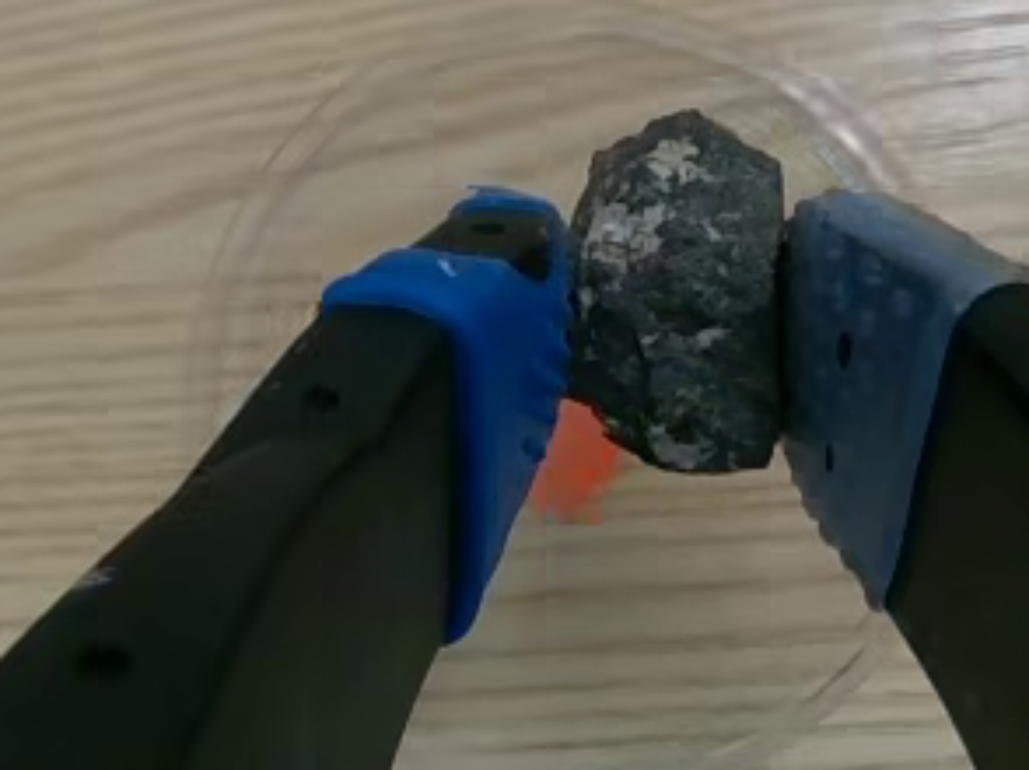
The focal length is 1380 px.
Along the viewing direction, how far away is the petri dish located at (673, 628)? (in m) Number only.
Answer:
0.162
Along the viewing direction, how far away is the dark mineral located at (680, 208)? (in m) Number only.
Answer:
0.138
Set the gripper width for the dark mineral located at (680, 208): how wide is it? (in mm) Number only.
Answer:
20
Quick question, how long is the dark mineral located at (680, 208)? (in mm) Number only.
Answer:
37
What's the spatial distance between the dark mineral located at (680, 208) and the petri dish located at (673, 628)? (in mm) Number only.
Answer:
54
